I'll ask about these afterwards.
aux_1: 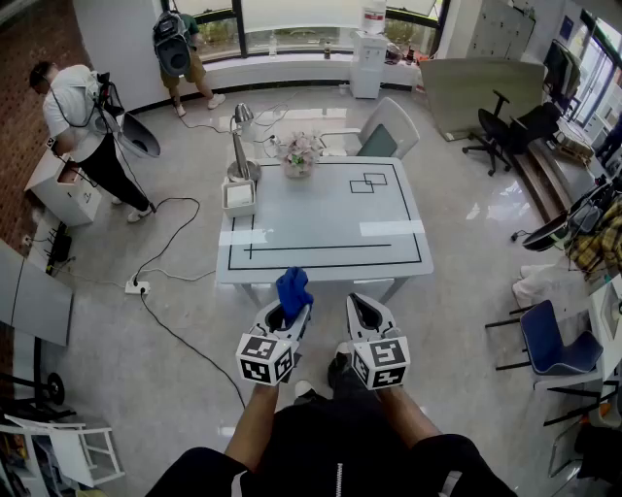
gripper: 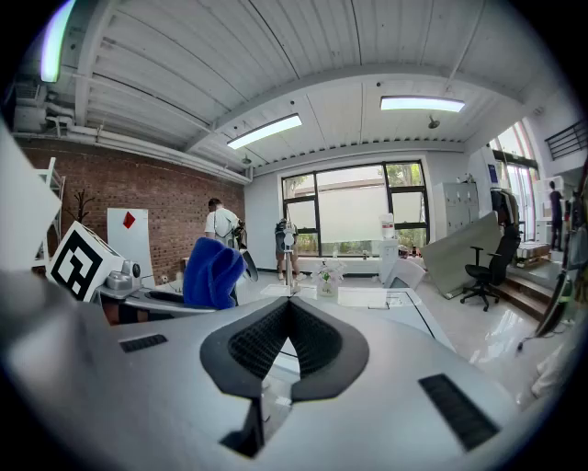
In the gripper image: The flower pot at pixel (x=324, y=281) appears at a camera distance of 0.67 m.
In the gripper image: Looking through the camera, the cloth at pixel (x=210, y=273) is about 0.15 m away.
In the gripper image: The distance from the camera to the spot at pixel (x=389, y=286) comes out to 1.03 m.
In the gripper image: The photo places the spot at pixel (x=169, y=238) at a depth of 2.02 m.
